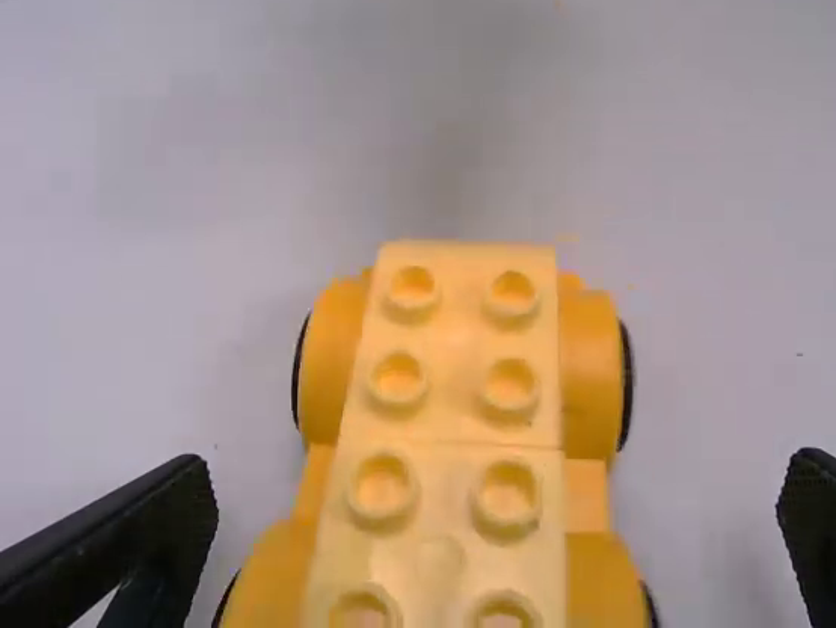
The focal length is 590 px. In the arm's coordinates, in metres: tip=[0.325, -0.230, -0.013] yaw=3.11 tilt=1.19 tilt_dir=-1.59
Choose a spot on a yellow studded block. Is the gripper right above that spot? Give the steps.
Yellow studded block: at (441, 536)
Going straight down, the gripper lands at: (498, 485)
Gap right in the image ~ -0.007 m
Gap up in the image ~ -0.012 m
Image right, in the arm's axes = (cos(yaw), sin(yaw)) = (cos(3.11), sin(3.11)) = (-1.000, 0.032)
Image up, in the arm's axes = (-sin(yaw), cos(yaw)) = (-0.032, -1.000)
Move = gap right * image right + gap up * image up = -0.007 * (-1.000, 0.032) + (-0.012) * (-0.032, -1.000) = (0.007, 0.012) m
Goal = tip + move = (0.325, -0.230) + (0.007, 0.012) = (0.332, -0.218) m
Distance to move = sqrt(0.007**2 + 0.012**2) = 0.014 m
Lined up (within 0.02 m)? 0.014 < 0.02, so yes
